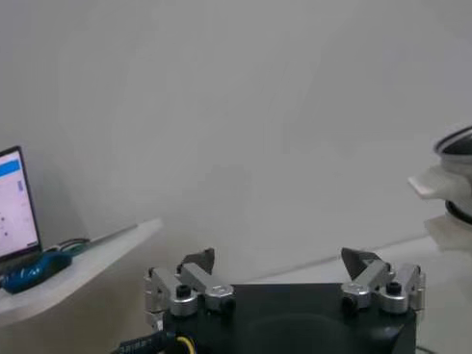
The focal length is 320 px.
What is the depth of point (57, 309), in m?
0.807
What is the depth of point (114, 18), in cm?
67.0
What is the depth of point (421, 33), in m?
0.594
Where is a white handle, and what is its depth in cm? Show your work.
Pixel: (437, 184)
Edge pixels: (408, 182), (469, 182)
Size in the image = 469 - 408 = 61 px
Actual size ≈ 6.4 cm
Depth = focal length × actual size / size in the image = 320 × 6.4 / 61 = 33.6 cm
